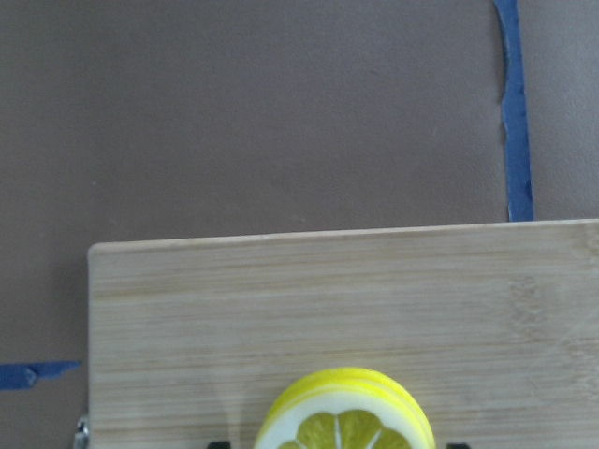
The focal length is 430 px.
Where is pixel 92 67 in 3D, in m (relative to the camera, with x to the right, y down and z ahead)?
(-0.087, -0.065, 0.179)

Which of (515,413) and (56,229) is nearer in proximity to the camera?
(515,413)

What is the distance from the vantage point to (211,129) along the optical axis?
177 mm

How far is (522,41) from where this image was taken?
7.10 inches

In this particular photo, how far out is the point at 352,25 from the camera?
18.0 centimetres

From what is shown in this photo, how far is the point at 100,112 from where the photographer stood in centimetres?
17.8

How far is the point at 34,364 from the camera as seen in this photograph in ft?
0.559

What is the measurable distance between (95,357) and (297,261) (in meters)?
0.079

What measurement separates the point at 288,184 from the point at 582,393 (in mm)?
133

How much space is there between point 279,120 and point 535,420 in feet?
0.486

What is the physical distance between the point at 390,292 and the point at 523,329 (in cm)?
5.0

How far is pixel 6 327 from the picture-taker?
172 mm

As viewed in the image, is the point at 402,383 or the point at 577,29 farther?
the point at 577,29

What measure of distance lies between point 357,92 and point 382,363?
0.107m

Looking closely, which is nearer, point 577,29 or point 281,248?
point 281,248

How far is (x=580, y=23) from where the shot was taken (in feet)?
0.593

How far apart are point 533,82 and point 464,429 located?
140mm

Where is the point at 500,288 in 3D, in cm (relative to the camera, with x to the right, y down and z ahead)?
(7.2, 2.4, 15.7)

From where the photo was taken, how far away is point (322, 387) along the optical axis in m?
0.132

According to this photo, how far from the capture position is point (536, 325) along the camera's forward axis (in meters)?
0.156

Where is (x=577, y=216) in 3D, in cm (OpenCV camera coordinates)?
(11.2, -0.3, 17.5)
